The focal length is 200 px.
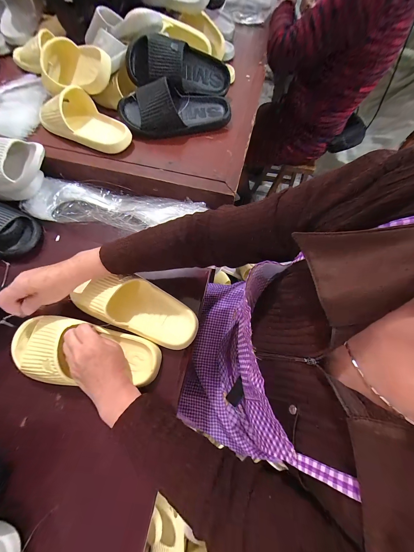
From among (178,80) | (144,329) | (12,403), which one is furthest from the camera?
(178,80)

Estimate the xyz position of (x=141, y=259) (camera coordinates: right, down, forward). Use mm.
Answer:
(-113, -28, 352)

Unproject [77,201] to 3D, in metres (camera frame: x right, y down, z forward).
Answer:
(-0.307, -0.177, 0.483)

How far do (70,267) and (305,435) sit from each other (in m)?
0.375

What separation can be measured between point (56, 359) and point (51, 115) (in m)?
0.532

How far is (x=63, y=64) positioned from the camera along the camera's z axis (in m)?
0.497

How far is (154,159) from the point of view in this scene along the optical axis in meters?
0.478

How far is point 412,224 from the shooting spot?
14.9 cm

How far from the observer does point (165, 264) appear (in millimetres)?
357

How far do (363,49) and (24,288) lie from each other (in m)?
1.143

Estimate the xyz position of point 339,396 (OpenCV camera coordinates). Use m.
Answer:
(0.105, 0.096, 0.162)

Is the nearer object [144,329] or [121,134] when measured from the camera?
[144,329]

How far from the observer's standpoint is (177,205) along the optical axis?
44.0 centimetres

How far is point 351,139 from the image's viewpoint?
946 millimetres

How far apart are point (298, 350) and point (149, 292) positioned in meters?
0.268

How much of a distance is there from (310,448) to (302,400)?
0.129ft

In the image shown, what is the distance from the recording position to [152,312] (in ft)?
1.261

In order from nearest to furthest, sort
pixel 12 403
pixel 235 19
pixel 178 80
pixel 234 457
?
pixel 234 457 → pixel 12 403 → pixel 178 80 → pixel 235 19

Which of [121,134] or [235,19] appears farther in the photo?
[235,19]

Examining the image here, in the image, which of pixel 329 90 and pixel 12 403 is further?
pixel 329 90

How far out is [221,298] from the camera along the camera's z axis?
609 mm

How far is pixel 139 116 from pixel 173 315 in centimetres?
47.0

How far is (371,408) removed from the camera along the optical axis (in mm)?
147
